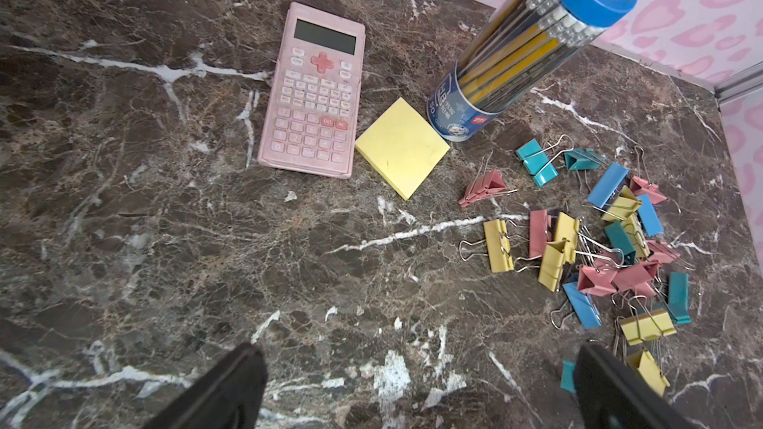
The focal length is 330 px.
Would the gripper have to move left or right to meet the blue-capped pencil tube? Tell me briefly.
Right, that's it.
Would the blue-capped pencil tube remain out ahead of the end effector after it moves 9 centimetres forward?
Yes.
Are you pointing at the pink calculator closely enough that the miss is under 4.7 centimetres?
No.
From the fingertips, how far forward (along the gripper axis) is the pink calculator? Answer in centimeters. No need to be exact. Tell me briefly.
25 centimetres along the approach axis.
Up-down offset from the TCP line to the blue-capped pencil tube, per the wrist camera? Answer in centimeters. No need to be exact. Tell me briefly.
Target offset 7 centimetres up.
